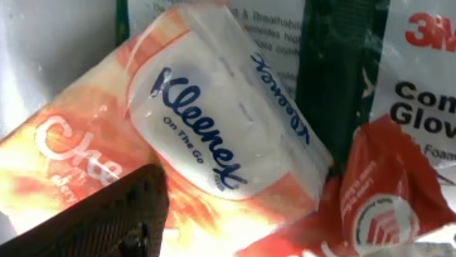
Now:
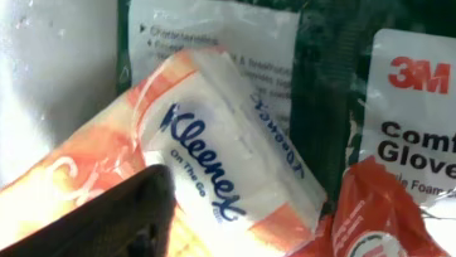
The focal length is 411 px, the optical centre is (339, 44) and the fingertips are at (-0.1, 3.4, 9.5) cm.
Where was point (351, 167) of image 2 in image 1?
[362, 127]
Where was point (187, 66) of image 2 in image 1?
[179, 25]
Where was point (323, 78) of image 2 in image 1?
[334, 34]
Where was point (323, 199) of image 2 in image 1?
[328, 164]
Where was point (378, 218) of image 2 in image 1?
[389, 181]
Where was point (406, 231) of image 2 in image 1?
[418, 195]
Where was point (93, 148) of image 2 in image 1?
[84, 108]
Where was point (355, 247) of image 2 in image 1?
[364, 210]
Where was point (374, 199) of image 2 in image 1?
[386, 162]
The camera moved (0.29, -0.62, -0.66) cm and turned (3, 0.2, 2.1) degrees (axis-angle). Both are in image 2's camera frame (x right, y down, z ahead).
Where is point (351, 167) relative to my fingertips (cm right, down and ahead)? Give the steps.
Match in image 1: (362, 127)
Lens distortion: small
Without the rotation = (362, 127) rotated by (-3, -0.2, -2.1) degrees = (364, 149)
Parallax in y = 149 − 167 = -18 px
Pixels from centre = 149 − 44 = 105 px
Depth = (focal length × move down − pixels from centre × move ahead) / parallax = (411 × (-0.62) − 105 × (-0.66)) / (-18) = (-254.82 − (-69.3)) / (-18) = -185.52 / (-18) = 10.3 cm
Right of the camera = (x − centre x) × depth / focal length = (351 − 339) × 10.3 / 411 = 0.3 cm
Down from the camera = (y − centre y) × depth / focal length = (167 − 44) × 10.3 / 411 = 3.1 cm
Offset = (right, down, depth) − fingertips = (0.3, 3.1, 10.3) − (-0.1, 3.4, 9.5) = (0.4, -0.3, 0.8) cm
Between the fingers? maybe
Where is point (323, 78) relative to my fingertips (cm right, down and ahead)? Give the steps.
Match in image 1: (334, 34)
Lens distortion: small
Without the rotation = (334, 34) rotated by (-3, -0.2, -2.1) degrees = (333, 56)
Parallax in y = 56 − 78 = -22 px
Pixels from centre = 56 − 44 = 12 px
Depth = (focal length × move down − pixels from centre × move ahead) / parallax = (411 × (-0.62) − 12 × (-0.66)) / (-22) = (-254.82 − (-7.92)) / (-22) = -246.9 / (-22) = 11.2 cm
Right of the camera = (x − centre x) × depth / focal length = (323 − 339) × 11.2 / 411 = -0.4 cm
Down from the camera = (y − centre y) × depth / focal length = (78 − 44) × 11.2 / 411 = 0.9 cm
Offset = (right, down, depth) − fingertips = (-0.4, 0.9, 11.2) − (-0.1, 3.4, 9.5) = (-0.3, -2.5, 1.7) cm
Between the fingers? no
